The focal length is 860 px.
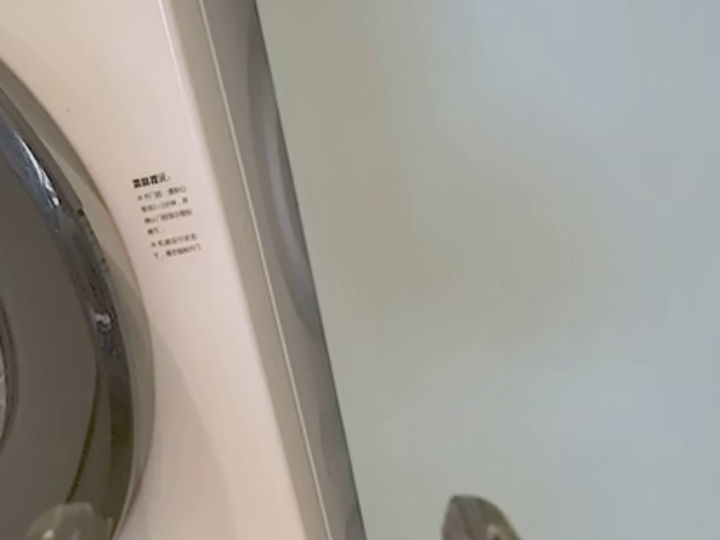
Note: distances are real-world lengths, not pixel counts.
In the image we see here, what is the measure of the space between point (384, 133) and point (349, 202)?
0.042 m

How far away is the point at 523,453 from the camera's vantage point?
0.536 metres

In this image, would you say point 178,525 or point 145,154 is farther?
point 178,525

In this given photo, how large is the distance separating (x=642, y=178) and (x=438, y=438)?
190 millimetres

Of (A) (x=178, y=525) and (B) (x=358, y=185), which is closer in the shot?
(B) (x=358, y=185)

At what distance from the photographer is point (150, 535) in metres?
0.574

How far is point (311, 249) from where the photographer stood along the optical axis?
499 millimetres

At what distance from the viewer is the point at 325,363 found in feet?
1.789

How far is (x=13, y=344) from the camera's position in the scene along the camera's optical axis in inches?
19.79

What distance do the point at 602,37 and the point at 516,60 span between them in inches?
1.64

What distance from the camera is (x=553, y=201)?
1.586ft

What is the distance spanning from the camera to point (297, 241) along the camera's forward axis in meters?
0.511

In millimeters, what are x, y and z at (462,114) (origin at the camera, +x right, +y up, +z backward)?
(53, 80, -472)

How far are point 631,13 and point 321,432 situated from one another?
29.7 cm

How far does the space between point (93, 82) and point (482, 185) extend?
0.719ft

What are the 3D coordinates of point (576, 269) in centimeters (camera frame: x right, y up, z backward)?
(11.9, -0.1, -49.5)

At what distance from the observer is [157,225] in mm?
494

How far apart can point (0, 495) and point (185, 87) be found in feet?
0.966

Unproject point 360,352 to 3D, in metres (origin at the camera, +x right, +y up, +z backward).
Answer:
(0.000, -0.051, -0.519)

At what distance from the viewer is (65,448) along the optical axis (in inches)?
20.03
